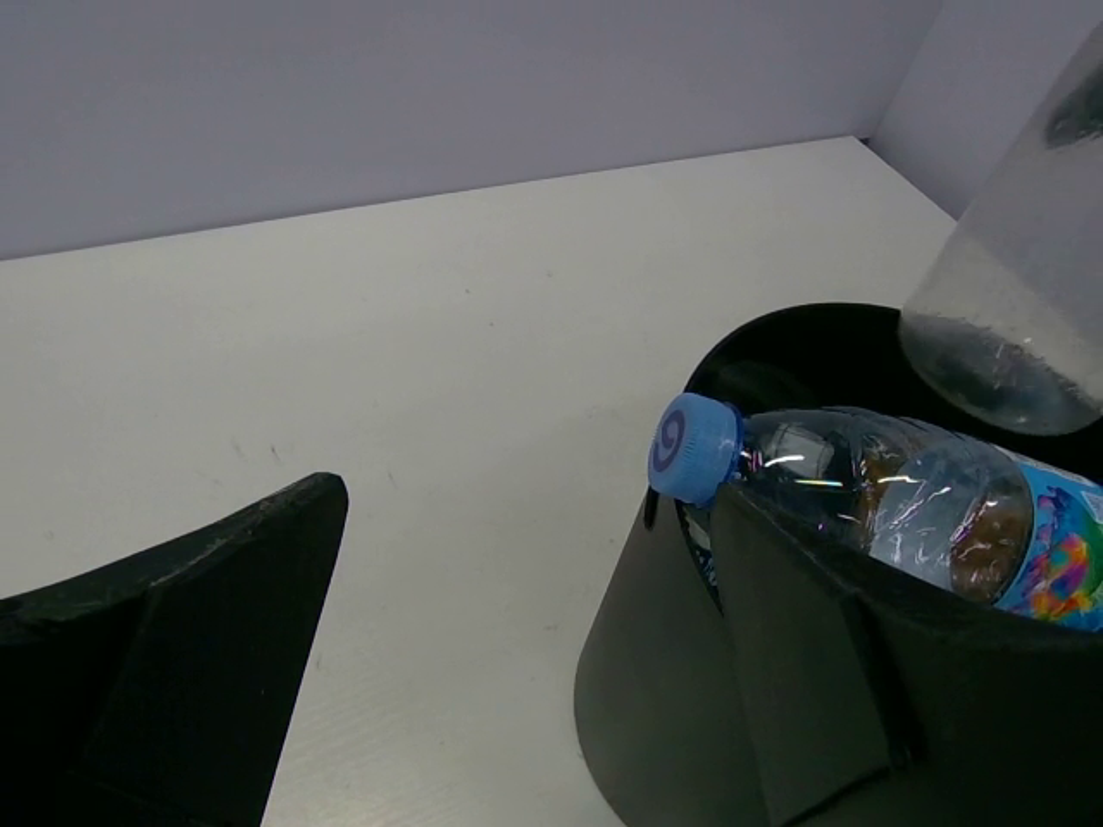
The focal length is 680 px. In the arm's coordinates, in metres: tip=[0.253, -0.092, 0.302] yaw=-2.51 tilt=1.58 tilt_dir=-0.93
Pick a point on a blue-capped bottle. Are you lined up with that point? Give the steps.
Blue-capped bottle: pixel (862, 500)
Where the gripper would land if lowered straight down: (468, 784)
Error right in the picture ≈ 0.099 m
Error up in the picture ≈ 0.024 m
Picture right, in the arm's axes = (cos(yaw), sin(yaw)) = (cos(-2.51), sin(-2.51)) = (-0.807, -0.590)
Picture up, in the arm's axes = (-sin(yaw), cos(yaw)) = (0.590, -0.807)
Move = error right × picture right + error up × picture up = 0.099 × (-0.807, -0.590) + 0.024 × (0.590, -0.807) = (-0.066, -0.078) m
New position = tip + move = (0.253, -0.092) + (-0.066, -0.078) = (0.187, -0.170) m
Distance to move = √((-0.066)² + (-0.078)²) = 0.102 m
Lined up (within 0.02 m)? 0.102 ≥ 0.02, so no
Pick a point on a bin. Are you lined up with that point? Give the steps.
Bin: pixel (690, 691)
Where the gripper would land if lowered straight down: (468, 784)
Error right in the picture ≈ 0.070 m
Error up in the picture ≈ -0.004 m
Picture right, in the arm's axes = (cos(yaw), sin(yaw)) = (cos(-2.51), sin(-2.51)) = (-0.807, -0.590)
Picture up, in the arm's axes = (-sin(yaw), cos(yaw)) = (0.590, -0.807)
Move = error right × picture right + error up × picture up = 0.070 × (-0.807, -0.590) + (-0.004) × (0.590, -0.807) = (-0.059, -0.038) m
New position = tip + move = (0.253, -0.092) + (-0.059, -0.038) = (0.194, -0.130) m
Distance to move = √((-0.059)² + (-0.038)²) = 0.070 m
Lined up (within 0.02 m)? 0.070 ≥ 0.02, so no
